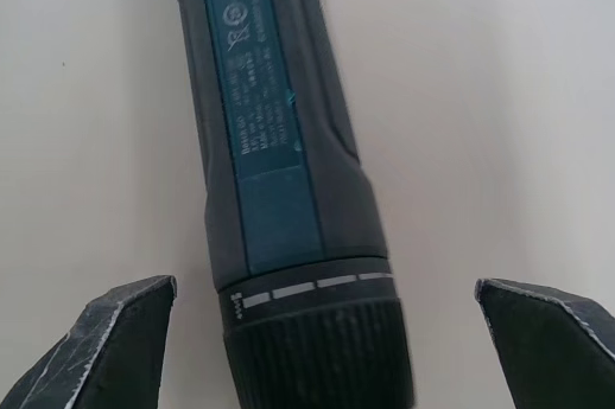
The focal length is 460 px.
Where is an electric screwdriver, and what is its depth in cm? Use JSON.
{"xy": [317, 350], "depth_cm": 8.6}
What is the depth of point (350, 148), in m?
0.096
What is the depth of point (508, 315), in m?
0.092
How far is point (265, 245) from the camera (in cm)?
8.9
